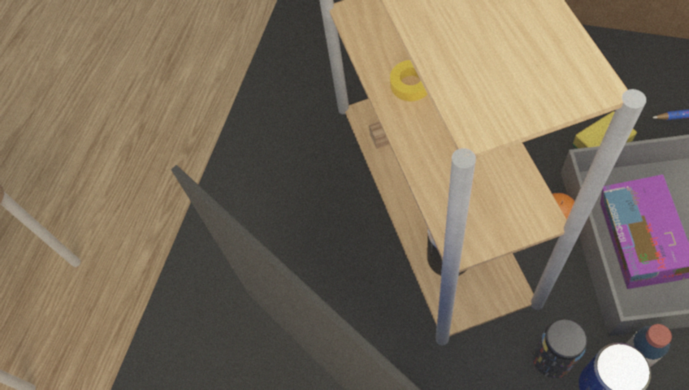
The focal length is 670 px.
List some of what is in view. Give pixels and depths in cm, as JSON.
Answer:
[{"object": "bottle", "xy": [652, 342], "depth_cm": 93.3}, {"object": "box", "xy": [646, 231], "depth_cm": 104.9}, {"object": "jar", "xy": [560, 348], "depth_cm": 93.1}, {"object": "block", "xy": [378, 135], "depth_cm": 121.7}]

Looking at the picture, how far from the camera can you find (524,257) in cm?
112.3

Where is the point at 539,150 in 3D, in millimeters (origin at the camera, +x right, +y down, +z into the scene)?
(355, -81, 1219)

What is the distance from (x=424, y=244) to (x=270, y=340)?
304mm

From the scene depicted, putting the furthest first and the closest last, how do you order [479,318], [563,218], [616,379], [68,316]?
[68,316], [479,318], [616,379], [563,218]

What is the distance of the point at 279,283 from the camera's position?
0.689 m

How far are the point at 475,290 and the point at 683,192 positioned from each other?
1.325 ft

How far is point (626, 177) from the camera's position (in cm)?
117.3

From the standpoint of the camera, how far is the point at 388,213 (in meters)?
1.181

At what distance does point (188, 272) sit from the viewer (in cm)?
116.8

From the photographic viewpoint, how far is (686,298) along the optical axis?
1.062m

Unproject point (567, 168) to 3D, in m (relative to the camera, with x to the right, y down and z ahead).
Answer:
(0.383, -0.045, 1.151)

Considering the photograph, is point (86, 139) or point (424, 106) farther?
point (86, 139)

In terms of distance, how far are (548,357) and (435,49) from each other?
522mm

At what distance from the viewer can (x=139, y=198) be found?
2.115 meters

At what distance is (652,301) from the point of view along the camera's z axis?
1.065 m

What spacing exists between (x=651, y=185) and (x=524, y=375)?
0.368 meters

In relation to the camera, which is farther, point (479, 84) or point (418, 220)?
point (418, 220)
